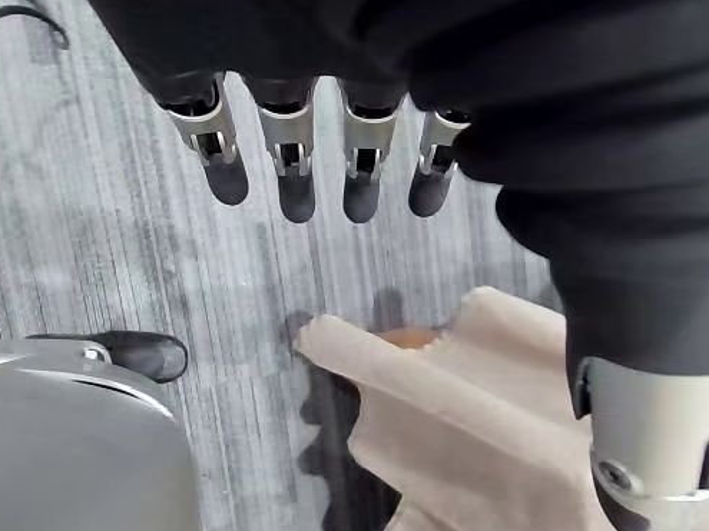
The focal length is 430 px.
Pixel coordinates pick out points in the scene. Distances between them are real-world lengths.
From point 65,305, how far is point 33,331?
0.137 feet

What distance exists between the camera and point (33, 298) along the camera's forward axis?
0.509 metres

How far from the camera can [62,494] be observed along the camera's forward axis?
164 mm

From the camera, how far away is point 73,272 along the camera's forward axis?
20.47 inches

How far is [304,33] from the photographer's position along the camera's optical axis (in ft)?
0.246

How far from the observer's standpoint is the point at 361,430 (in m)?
0.488

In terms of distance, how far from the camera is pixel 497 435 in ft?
1.148

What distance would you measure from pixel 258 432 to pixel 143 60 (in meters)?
0.573

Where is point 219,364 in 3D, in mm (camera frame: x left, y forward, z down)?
(176, 573, 129)

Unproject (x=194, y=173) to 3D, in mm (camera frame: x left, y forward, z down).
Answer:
(200, 555, -114)

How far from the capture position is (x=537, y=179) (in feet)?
0.201

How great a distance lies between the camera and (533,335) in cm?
39.2

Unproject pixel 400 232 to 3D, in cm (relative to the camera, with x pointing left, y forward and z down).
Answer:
(-6.8, 63.9, -4.9)

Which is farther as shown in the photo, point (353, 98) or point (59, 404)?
point (59, 404)

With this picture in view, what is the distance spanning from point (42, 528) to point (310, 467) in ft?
1.651

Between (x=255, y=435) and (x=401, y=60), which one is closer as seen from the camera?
(x=401, y=60)

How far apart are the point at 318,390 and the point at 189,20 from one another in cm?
57.9

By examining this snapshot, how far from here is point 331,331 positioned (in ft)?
1.887

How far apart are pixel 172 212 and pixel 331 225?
0.201 meters

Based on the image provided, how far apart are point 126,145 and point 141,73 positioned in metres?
0.496

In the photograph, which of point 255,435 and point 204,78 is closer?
point 204,78

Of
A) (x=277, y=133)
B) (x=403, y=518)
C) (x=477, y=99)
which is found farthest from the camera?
(x=403, y=518)

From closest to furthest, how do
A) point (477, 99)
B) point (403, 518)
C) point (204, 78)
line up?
1. point (477, 99)
2. point (204, 78)
3. point (403, 518)
